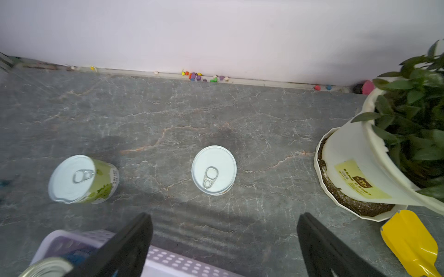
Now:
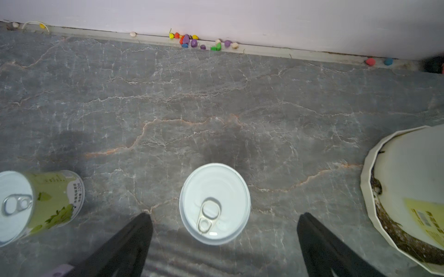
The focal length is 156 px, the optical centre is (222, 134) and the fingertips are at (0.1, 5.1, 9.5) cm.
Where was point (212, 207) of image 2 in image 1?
[212, 172]
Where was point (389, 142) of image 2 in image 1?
[328, 135]
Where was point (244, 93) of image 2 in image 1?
[233, 108]
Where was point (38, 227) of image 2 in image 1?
[92, 194]
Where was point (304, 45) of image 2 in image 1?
[273, 78]
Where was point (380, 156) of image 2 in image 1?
[324, 145]
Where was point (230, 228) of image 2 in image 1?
[224, 185]
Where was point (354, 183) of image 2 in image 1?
[310, 164]
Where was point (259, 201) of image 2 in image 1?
[245, 179]
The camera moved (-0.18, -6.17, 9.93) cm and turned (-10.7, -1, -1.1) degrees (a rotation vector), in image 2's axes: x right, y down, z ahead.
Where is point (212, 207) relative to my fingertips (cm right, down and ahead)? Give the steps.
Match in image 1: (212, 172)
Lens distortion: small
With the camera's turn undone = (212, 172) rotated by (10.7, 1, 1.1) degrees = (215, 142)
Disparity in y = 142 - 207 = -65 px
Pixels from centre = 142 - 134 = 8 px
Depth = (focal length × move down - pixels from centre × move ahead) / disparity = (156 × (-6.17) - 8 × 9.93) / (-65) = (-962.52 - 79.44) / (-65) = -1041.96 / (-65) = 16.0 cm
Right of the camera ≈ -1.0 cm
Down from the camera ≈ 7.0 cm
From the fingertips = (right, down, depth) - fingertips = (-1.0, 7.0, 16.0) - (0.1, 5.1, 9.5) = (-1.1, 1.9, 6.5) cm
Would closing now pinch that exact spot? no
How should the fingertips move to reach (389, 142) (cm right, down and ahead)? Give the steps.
Match in image 1: (328, 135)
Lens distortion: small
With the camera's turn undone = (328, 135) rotated by (10.7, 1, 1.1) degrees = (334, 108)
Disparity in x = 334 - 389 = -55 px
Pixels from centre = 334 - 222 = 112 px
Depth = (focal length × move right - pixels from centre × move ahead) / disparity = (156 × (-0.18) - 112 × 9.93) / (-55) = (-28.08 - 1112.16) / (-55) = -1140.24 / (-55) = 20.7 cm
Right of the camera = (x - centre x) × depth / focal length = (389 - 222) × 20.7 / 156 = 22.2 cm
Down from the camera = (y - centre y) × depth / focal length = (142 - 134) × 20.7 / 156 = 1.1 cm
From the fingertips = (right, down, depth) - fingertips = (22.2, 1.1, 20.7) - (0.1, 5.1, 9.5) = (22.1, -4.0, 11.2) cm
Would closing now pinch that exact spot? no
